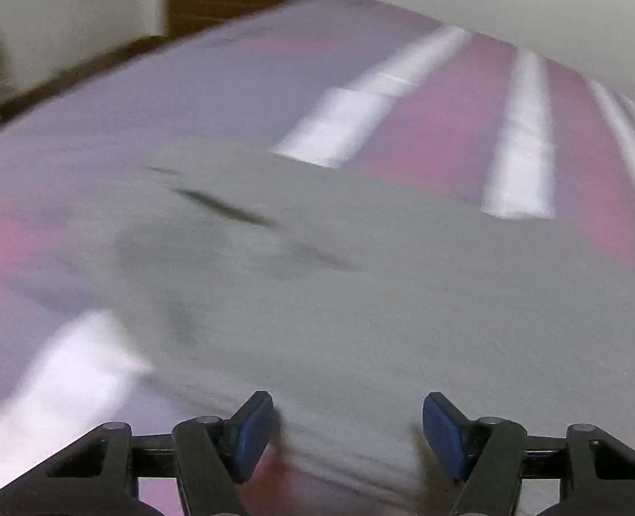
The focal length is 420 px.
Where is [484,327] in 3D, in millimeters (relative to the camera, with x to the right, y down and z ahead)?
(102, 41, 243)

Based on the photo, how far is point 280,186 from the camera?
0.978 feet

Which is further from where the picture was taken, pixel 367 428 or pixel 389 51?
pixel 389 51

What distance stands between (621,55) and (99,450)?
6.740 ft

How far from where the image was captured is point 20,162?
31.1 centimetres

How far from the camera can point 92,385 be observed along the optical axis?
19.5cm

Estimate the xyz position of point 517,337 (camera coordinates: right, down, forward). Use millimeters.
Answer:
(124, 48, 239)

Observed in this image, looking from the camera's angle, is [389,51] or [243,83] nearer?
[243,83]

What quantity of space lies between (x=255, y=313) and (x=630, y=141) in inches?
30.02

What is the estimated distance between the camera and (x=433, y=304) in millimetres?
251

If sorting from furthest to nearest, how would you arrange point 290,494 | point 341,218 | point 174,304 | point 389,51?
1. point 389,51
2. point 341,218
3. point 174,304
4. point 290,494

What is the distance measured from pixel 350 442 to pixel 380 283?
102 millimetres

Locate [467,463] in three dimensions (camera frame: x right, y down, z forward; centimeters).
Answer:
(3.7, 5.1, 9.3)

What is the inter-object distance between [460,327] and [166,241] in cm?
18.5

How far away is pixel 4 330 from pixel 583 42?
2011mm

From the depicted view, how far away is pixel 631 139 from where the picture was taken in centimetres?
62.3

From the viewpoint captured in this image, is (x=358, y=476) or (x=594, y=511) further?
(x=358, y=476)

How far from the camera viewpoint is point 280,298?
0.237 meters

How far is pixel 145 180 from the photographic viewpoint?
29.2 cm

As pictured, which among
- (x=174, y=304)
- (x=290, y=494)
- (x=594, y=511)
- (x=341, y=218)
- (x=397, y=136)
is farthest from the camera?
(x=397, y=136)

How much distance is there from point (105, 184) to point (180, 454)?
0.271 meters

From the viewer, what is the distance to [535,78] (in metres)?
0.754

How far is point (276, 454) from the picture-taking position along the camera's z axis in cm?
18.0
